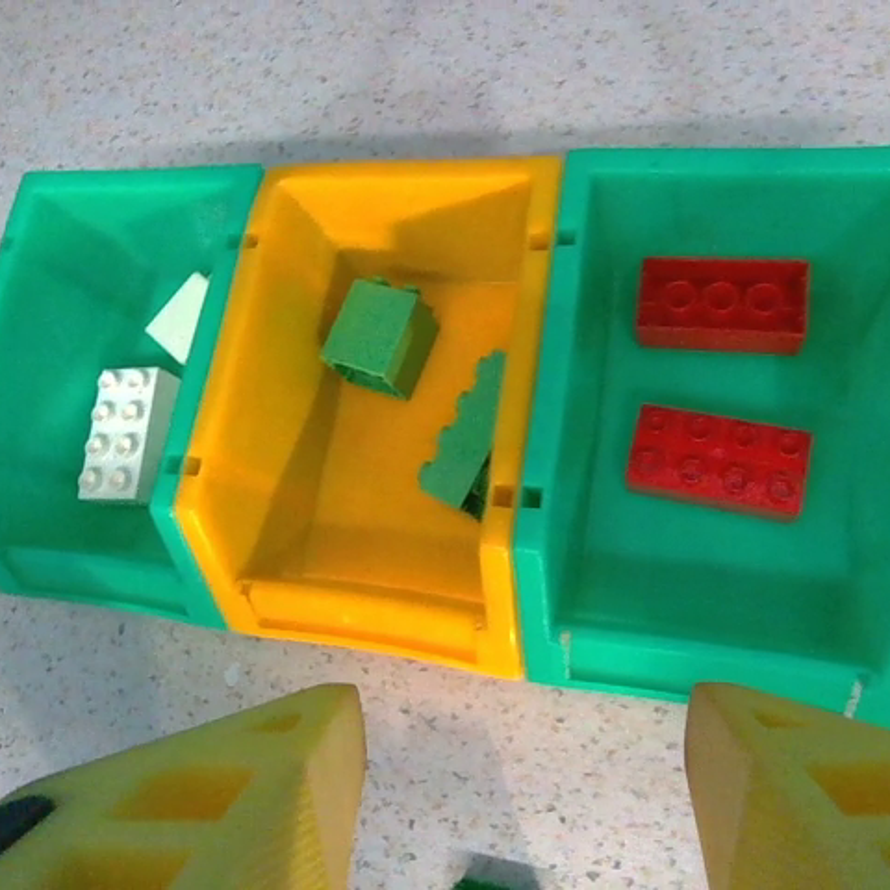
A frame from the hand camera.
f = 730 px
To the gripper's fingertips, which is closer: the green container @ (648, 594) or the orange bin @ (314, 533)?

green container

In camera terms, the target is the orange bin @ (314, 533): what left/right, up/down and forward/back move should the green brick @ (381, 342) make to get there? Use metres. Positive means right and down and forward.

(-0.032, 0.081, 0.017)

